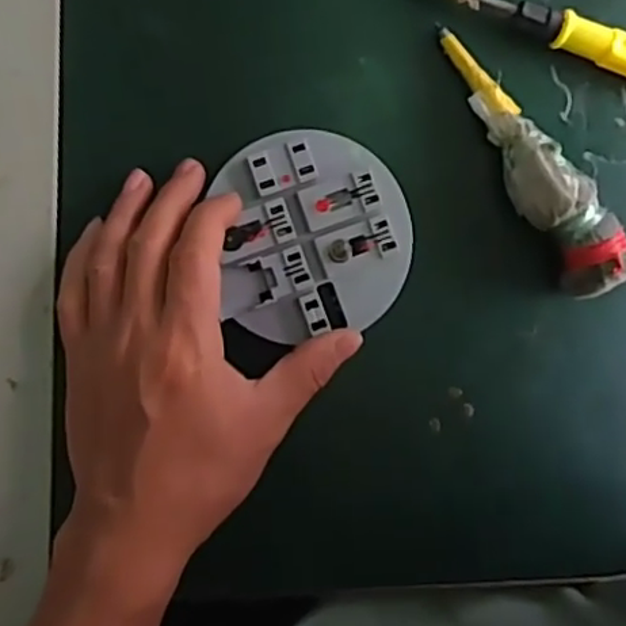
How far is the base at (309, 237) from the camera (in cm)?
36.5
